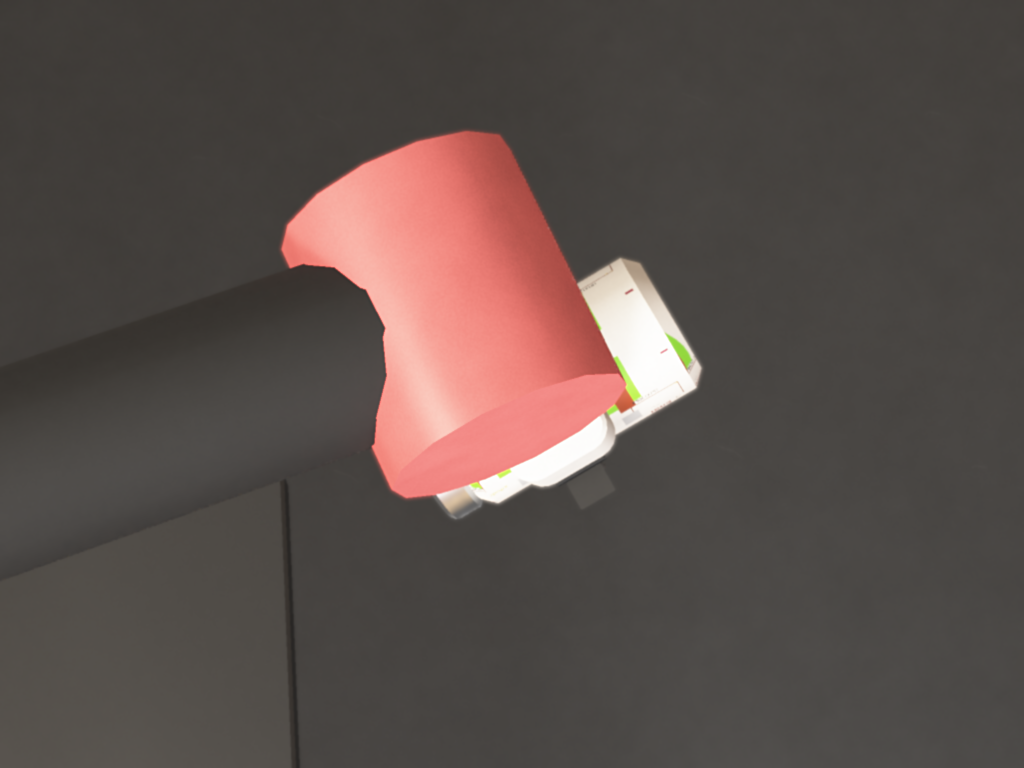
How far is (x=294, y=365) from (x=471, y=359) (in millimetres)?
55

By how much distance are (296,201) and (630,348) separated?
111.2 centimetres

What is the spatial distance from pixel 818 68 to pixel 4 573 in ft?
4.767

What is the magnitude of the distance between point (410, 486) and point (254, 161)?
1320 mm

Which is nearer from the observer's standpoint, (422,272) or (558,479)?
(422,272)

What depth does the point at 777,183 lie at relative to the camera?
2020 mm

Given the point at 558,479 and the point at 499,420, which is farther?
the point at 558,479

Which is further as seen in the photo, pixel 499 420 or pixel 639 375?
pixel 639 375

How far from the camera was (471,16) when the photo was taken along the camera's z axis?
2065 millimetres

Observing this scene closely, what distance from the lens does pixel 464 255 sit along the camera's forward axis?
71.0 centimetres

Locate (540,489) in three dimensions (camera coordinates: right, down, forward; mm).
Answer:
(24, 89, 1938)

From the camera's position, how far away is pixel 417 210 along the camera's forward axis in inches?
28.14

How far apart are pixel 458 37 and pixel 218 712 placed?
106.7 cm

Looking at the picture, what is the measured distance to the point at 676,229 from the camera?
2007 mm

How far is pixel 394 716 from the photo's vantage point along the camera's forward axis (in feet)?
6.174

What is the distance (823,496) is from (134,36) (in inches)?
29.03

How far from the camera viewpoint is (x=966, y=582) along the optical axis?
1917 mm

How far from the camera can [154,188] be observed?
6.612 ft

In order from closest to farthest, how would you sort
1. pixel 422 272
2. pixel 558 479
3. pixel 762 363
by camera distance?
1. pixel 422 272
2. pixel 558 479
3. pixel 762 363

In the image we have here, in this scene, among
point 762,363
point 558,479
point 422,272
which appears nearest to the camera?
point 422,272

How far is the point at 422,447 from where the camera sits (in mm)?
705

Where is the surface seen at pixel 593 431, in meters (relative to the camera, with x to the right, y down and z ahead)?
(0.031, 0.018, 0.868)

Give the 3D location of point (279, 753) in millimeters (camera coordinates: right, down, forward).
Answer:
(-112, 178, 1100)
